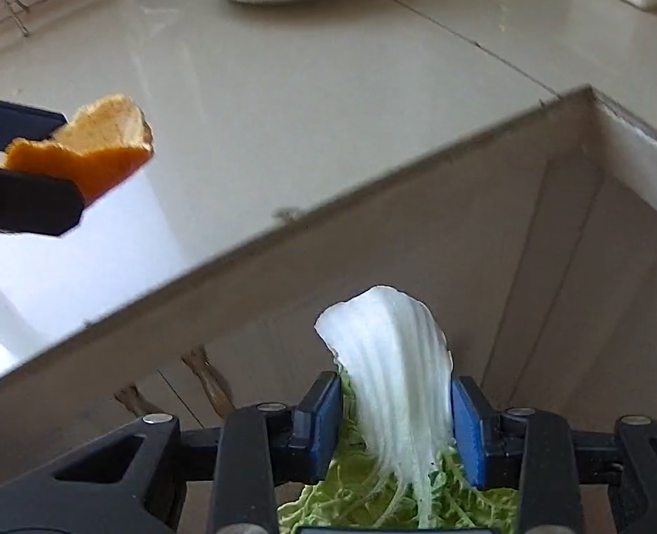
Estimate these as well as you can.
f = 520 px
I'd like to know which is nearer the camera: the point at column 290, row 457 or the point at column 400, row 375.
the point at column 290, row 457
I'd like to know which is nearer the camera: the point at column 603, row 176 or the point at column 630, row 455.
the point at column 630, row 455
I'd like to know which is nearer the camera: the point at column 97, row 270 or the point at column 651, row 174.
the point at column 97, row 270
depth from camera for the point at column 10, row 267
0.242 m
